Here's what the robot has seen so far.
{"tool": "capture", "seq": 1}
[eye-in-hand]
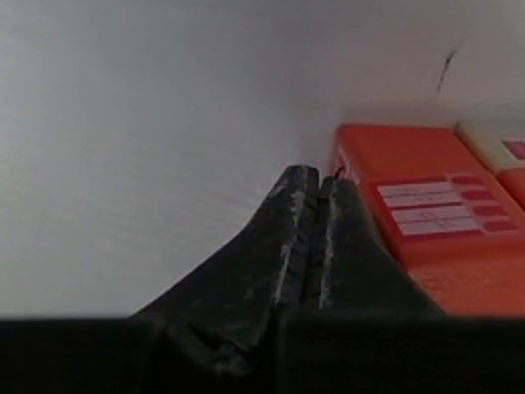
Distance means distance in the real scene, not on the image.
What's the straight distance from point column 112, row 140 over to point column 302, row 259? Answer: About 9.2 centimetres
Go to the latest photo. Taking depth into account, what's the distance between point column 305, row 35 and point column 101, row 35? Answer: About 4.4 centimetres
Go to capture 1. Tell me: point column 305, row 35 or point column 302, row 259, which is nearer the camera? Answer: Point column 302, row 259
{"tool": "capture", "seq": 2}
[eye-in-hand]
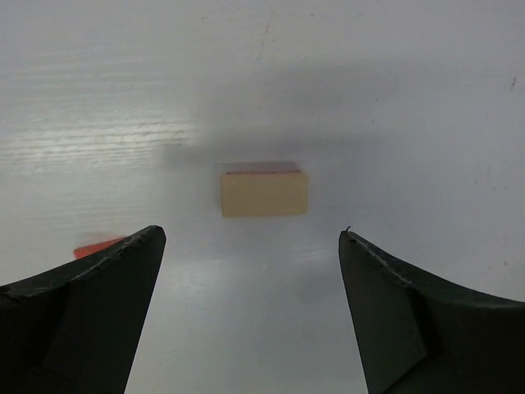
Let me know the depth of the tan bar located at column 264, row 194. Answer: About 22.2 centimetres
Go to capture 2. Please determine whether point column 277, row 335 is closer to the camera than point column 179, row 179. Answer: No
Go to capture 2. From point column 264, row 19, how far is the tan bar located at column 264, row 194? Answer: About 11.5 centimetres
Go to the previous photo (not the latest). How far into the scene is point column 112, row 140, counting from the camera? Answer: About 18.2 centimetres
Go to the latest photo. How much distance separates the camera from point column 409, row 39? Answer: About 22.6 centimetres
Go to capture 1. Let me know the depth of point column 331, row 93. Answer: About 18.4 centimetres
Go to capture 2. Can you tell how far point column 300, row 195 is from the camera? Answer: About 22.6 centimetres
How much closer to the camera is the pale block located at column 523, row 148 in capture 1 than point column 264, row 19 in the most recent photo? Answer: 2.8 centimetres
